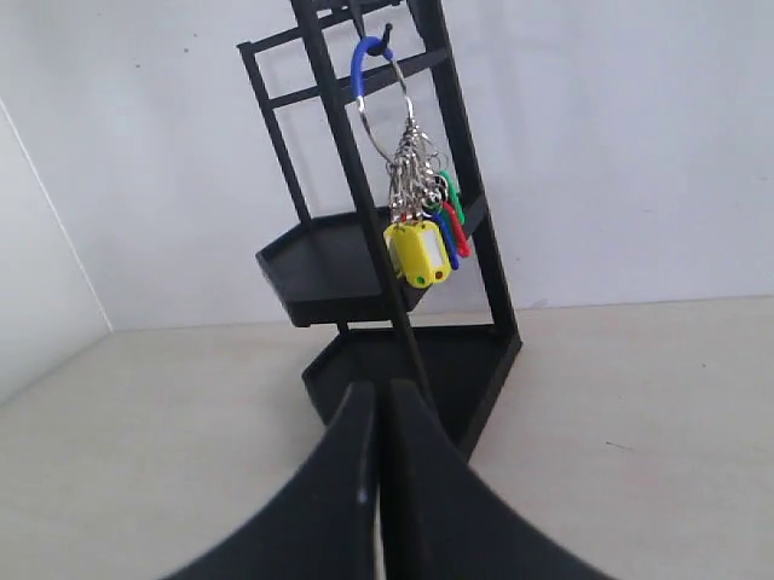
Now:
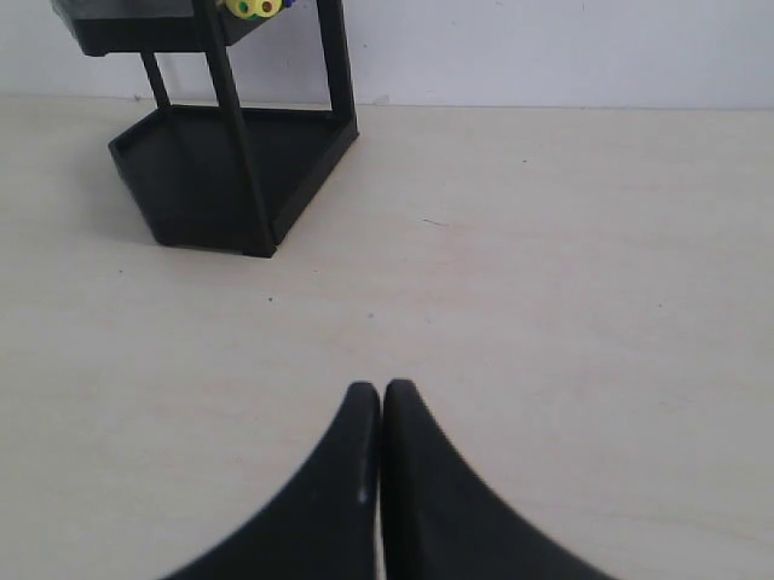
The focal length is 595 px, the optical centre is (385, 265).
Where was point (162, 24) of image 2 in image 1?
[356, 301]
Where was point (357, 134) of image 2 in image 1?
[520, 344]
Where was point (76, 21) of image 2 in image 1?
[290, 302]
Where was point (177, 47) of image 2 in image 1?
[367, 317]
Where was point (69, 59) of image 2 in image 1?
[265, 294]
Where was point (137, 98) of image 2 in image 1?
hidden
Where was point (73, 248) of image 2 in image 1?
[277, 482]
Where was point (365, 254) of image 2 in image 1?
[550, 486]
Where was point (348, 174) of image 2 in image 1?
[519, 390]
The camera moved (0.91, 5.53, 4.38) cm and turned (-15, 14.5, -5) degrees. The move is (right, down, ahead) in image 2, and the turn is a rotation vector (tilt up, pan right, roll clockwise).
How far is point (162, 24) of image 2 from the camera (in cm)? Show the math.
Same point in image 1: (356, 301)
Lens distortion: small
With the camera's turn undone = (356, 301) rotated by (15, -14.5, 5) degrees = (201, 131)
Disparity in y = 131 - 24 = 107 px
Pixels from centre = 131 - 265 = -134 px
Depth = (focal length · move down - pixels from centre · move ahead) / disparity = (595 · 5.53 - (-134) · 4.38) / 107 = (3290.35 - (-586.92)) / 107 = 3877.27 / 107 = 36.2 cm
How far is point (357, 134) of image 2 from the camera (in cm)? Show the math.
Same point in image 1: (520, 344)
Lens distortion: small
With the camera's turn undone = (520, 344) rotated by (15, -14.5, 5) degrees = (366, 191)
Disparity in y = 191 - 134 = 57 px
Pixels from centre = 191 - 265 = -74 px
Depth = (focal length · move down - pixels from centre · move ahead) / disparity = (595 · 5.53 - (-74) · 4.38) / 57 = (3290.35 - (-324.12)) / 57 = 3614.47 / 57 = 63.4 cm
